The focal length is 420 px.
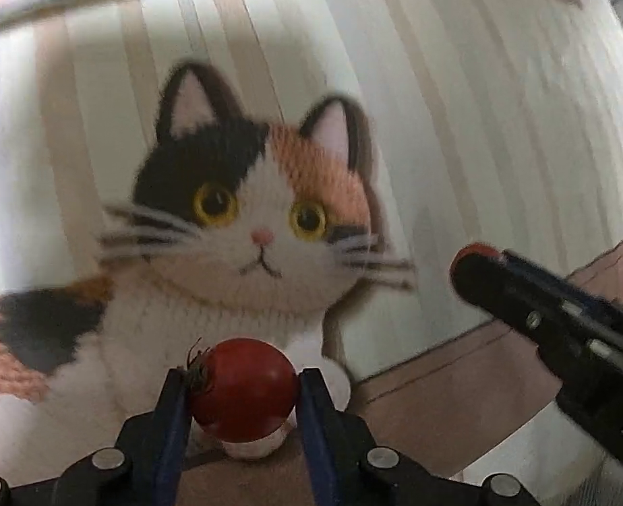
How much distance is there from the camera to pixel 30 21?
5.04 inches

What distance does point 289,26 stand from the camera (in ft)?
0.57

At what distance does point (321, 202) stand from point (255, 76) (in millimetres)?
62

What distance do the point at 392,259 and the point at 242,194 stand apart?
0.240ft

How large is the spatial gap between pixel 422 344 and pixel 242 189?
0.361 ft

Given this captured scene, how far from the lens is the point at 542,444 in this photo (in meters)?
0.74

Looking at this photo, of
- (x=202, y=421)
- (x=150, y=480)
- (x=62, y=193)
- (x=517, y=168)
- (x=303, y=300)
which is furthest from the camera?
(x=517, y=168)

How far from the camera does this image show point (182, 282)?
14.9 cm

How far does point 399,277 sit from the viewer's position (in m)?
0.19

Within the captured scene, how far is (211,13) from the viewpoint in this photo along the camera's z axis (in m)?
0.16

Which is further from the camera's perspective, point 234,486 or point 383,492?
point 234,486

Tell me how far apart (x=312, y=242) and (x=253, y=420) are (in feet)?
0.28

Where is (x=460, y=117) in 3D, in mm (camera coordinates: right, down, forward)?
(85, -75, 212)

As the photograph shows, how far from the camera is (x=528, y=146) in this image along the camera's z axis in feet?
0.77

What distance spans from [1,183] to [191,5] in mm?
113

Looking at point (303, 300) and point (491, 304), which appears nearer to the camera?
point (491, 304)

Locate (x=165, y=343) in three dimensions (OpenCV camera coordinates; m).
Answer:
(-0.054, 0.034, 0.145)

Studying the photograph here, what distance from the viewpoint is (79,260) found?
0.441 ft

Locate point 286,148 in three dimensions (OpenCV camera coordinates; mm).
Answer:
(-10, -44, 169)

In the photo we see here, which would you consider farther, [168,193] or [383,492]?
[168,193]

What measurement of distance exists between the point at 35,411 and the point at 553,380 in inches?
11.56

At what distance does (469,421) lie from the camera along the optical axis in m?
0.20

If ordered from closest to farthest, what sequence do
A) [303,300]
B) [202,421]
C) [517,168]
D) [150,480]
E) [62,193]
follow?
1. [150,480]
2. [202,421]
3. [62,193]
4. [303,300]
5. [517,168]
